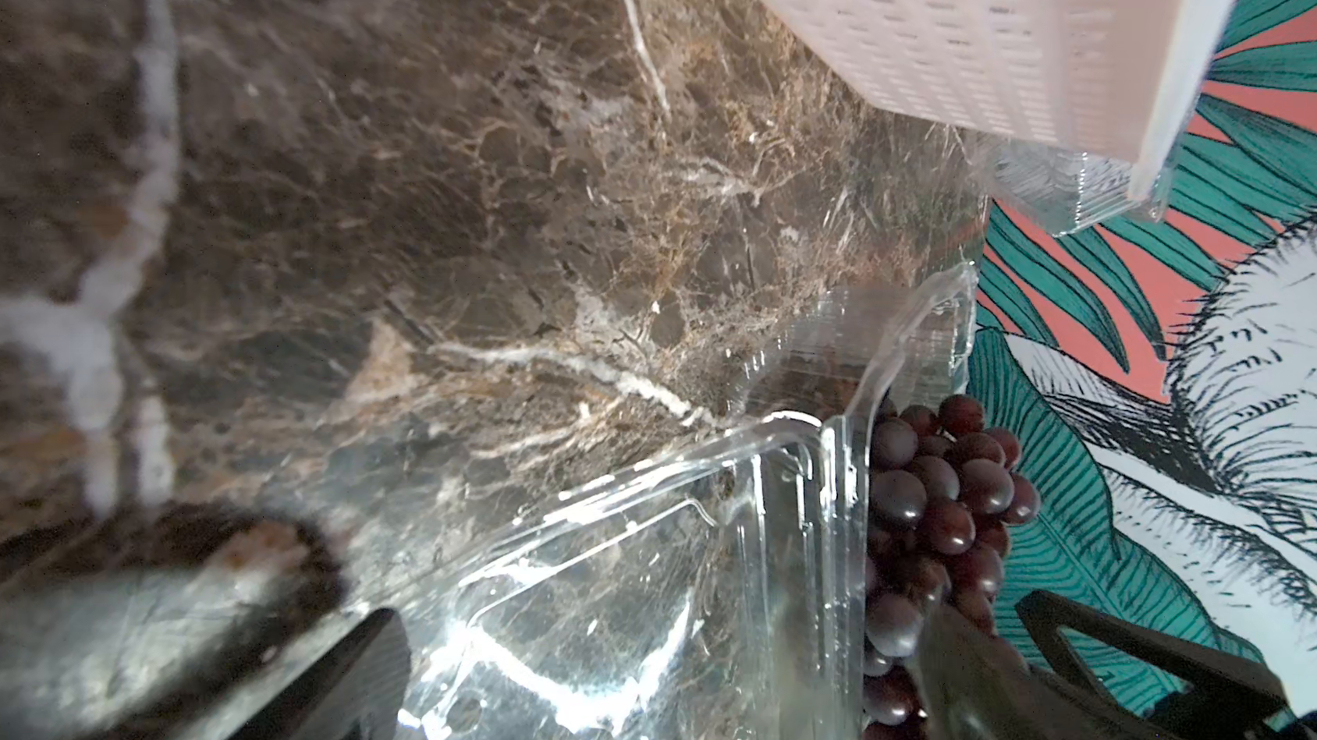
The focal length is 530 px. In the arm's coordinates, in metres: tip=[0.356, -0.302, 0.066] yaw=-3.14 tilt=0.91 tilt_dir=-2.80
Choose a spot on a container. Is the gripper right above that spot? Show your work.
Container: at (640, 677)
Where the gripper would land: (499, 535)
Offset right in the picture ≈ 0.053 m
Offset up in the picture ≈ -0.076 m
Picture right, in the arm's axes = (cos(yaw), sin(yaw)) = (cos(-3.14), sin(-3.14)) = (-1.000, -0.002)
Picture up, in the arm's axes = (-sin(yaw), cos(yaw)) = (0.002, -1.000)
Move = offset right × picture right + offset up × picture up = 0.053 × (-1.000, -0.002) + (-0.076) × (0.002, -1.000) = (-0.053, 0.076) m
Goal = tip + move = (0.356, -0.302) + (-0.053, 0.076) = (0.303, -0.226) m
Length of the move = √((-0.053)² + 0.076²) = 0.093 m
Lined up (within 0.02 m)? 0.093 ≥ 0.02, so no
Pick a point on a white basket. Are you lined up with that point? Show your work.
White basket: at (1020, 11)
Where the gripper would land: (499, 535)
Offset right in the picture ≈ 0.070 m
Offset up in the picture ≈ 0.107 m
Picture right, in the arm's axes = (cos(yaw), sin(yaw)) = (cos(-3.14), sin(-3.14)) = (-1.000, -0.002)
Picture up, in the arm's axes = (-sin(yaw), cos(yaw)) = (0.002, -1.000)
Move = offset right × picture right + offset up × picture up = 0.070 × (-1.000, -0.002) + 0.107 × (0.002, -1.000) = (-0.070, -0.107) m
Goal = tip + move = (0.356, -0.302) + (-0.070, -0.107) = (0.286, -0.409) m
Length of the move = √((-0.070)² + (-0.107)²) = 0.128 m
Lined up (within 0.02 m)? 0.128 ≥ 0.02, so no
